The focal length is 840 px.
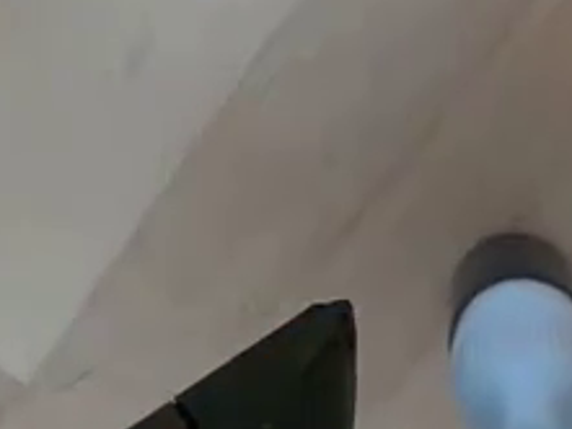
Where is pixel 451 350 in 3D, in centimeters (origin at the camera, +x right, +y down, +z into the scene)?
(2.3, 1.9, 11.7)

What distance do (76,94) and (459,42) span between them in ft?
0.192

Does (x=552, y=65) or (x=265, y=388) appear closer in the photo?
(x=265, y=388)

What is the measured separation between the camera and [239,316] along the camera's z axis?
13.6 cm

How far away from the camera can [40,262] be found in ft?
0.463

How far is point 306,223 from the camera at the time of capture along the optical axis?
0.427ft

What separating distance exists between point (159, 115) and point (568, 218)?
0.064 metres

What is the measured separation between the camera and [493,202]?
0.404 ft

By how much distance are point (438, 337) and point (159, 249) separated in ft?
0.149

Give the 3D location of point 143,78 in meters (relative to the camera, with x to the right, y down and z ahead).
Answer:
(-0.021, -0.021, 0.131)

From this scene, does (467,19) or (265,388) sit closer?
(265,388)

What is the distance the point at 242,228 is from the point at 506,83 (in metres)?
0.046

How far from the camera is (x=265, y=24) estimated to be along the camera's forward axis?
0.126 m

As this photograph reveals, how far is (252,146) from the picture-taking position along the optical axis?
0.130 metres

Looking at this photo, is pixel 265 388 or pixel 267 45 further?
pixel 267 45

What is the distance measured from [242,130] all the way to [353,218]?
0.021 metres

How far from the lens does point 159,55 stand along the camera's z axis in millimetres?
130

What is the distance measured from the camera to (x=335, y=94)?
12.5 centimetres

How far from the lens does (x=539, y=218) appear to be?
0.122m

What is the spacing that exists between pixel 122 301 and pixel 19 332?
18mm

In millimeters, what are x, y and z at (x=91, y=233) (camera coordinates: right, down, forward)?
(-29, 3, 138)
